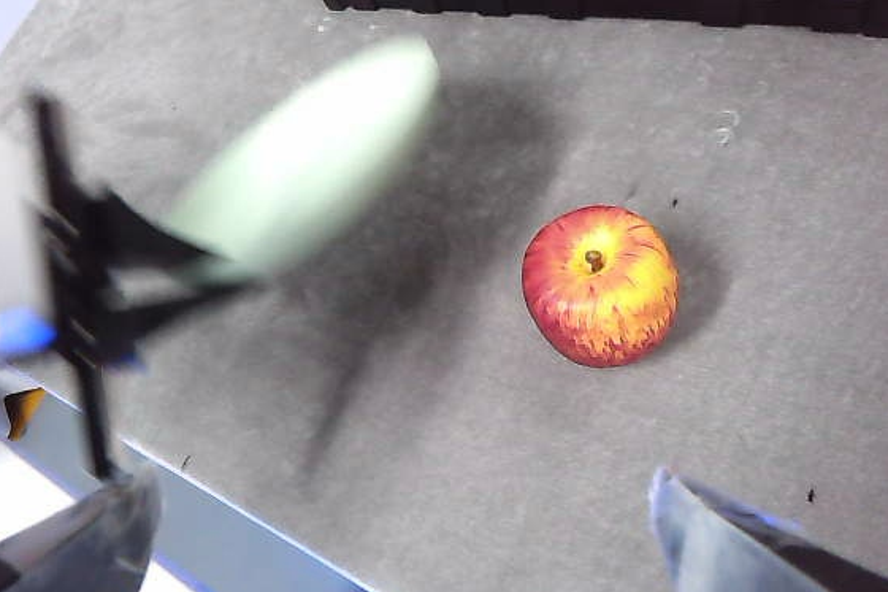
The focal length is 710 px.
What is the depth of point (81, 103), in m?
0.683
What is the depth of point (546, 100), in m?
0.451
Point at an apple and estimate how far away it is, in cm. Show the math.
Pixel: (598, 265)
Opposite edges: (573, 211), (629, 361)
Size in the image = sqrt((629 - 573)^2 + (361 - 211)^2) = 160 px
Physical size ≈ 7.5 cm
Depth = focal length * physical size / size in the image = 710 * 7.5 / 160 = 33.3 cm
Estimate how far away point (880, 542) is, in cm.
28.9
